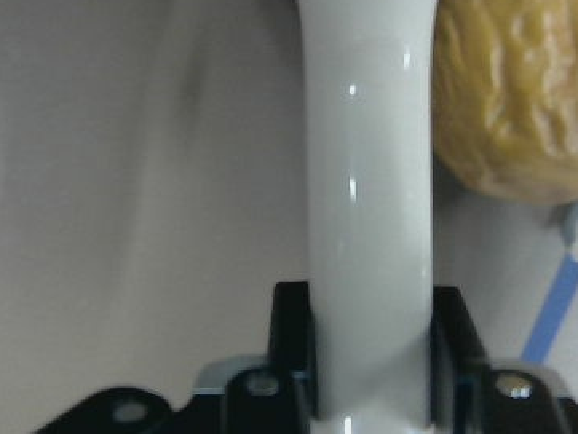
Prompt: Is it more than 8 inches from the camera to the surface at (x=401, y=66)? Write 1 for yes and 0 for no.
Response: 0

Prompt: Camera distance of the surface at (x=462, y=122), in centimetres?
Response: It's about 15.7 centimetres away.

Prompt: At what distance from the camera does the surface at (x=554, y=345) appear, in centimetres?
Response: Maybe 24.6 centimetres.

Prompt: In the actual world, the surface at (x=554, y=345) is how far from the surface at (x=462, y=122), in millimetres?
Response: Looks like 120 millimetres.

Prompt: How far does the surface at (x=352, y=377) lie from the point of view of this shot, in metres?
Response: Somewhere near 0.142 metres.

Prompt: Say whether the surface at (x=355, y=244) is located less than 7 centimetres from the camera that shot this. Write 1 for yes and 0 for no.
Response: 0

